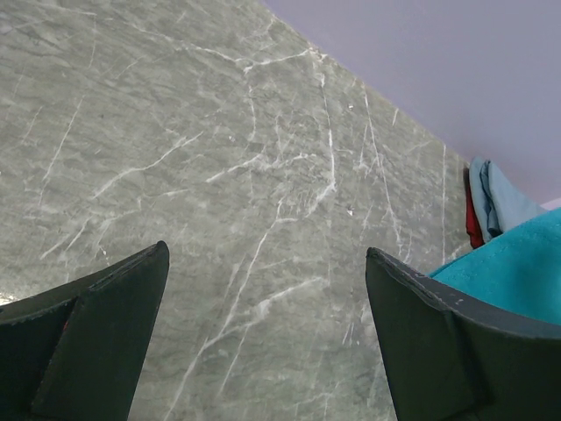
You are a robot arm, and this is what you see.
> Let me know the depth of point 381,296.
124 millimeters.
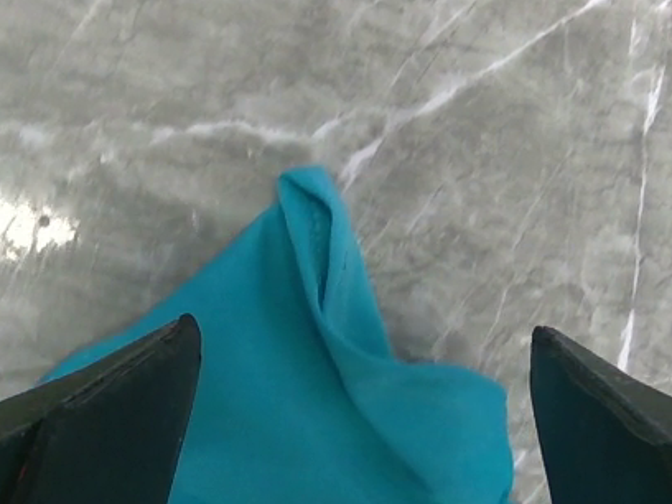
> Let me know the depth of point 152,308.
205 millimeters.
